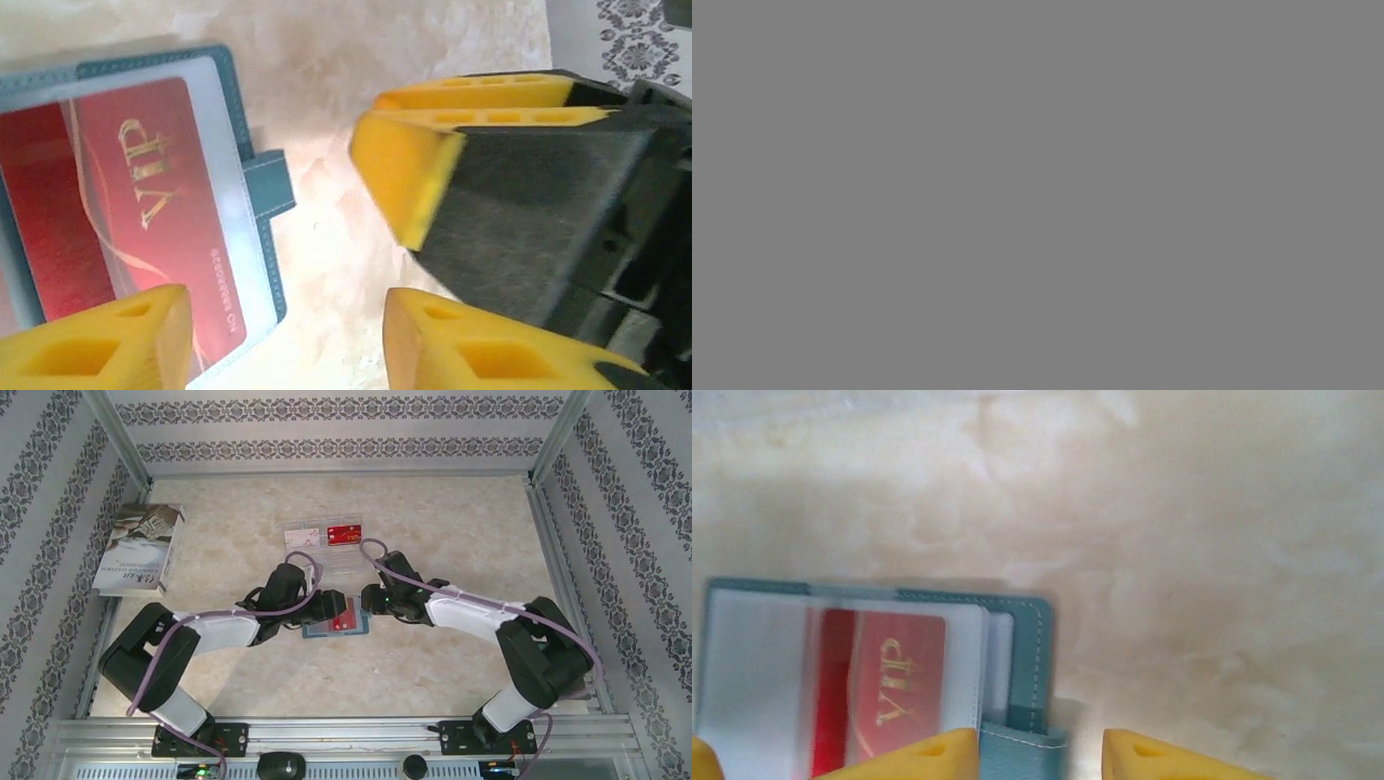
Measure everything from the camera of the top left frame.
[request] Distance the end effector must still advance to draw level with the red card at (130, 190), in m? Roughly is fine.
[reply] Roughly 0.04 m.
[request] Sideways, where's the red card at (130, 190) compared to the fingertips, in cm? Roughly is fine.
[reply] Left: 4 cm.
